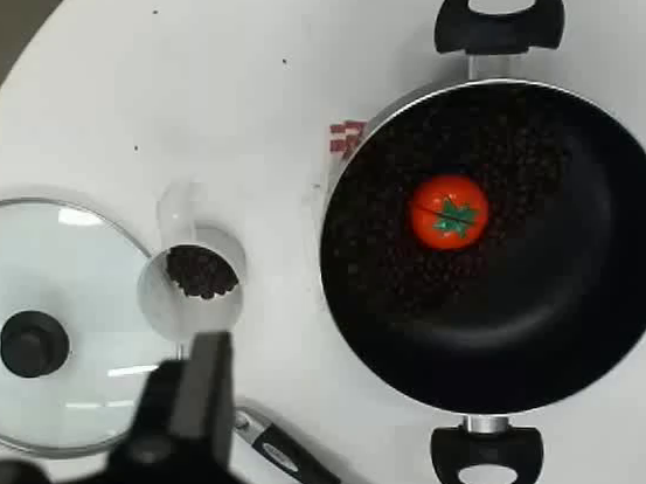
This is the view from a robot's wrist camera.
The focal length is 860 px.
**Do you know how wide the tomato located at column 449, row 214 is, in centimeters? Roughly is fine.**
~6 cm

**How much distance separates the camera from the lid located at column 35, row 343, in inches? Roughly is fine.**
~28 in

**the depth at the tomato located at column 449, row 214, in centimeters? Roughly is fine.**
~69 cm

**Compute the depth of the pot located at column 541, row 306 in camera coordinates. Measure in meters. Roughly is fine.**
~0.70 m

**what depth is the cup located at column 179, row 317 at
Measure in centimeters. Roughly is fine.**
~70 cm

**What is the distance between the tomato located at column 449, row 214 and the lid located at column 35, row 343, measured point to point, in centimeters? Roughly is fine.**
~36 cm

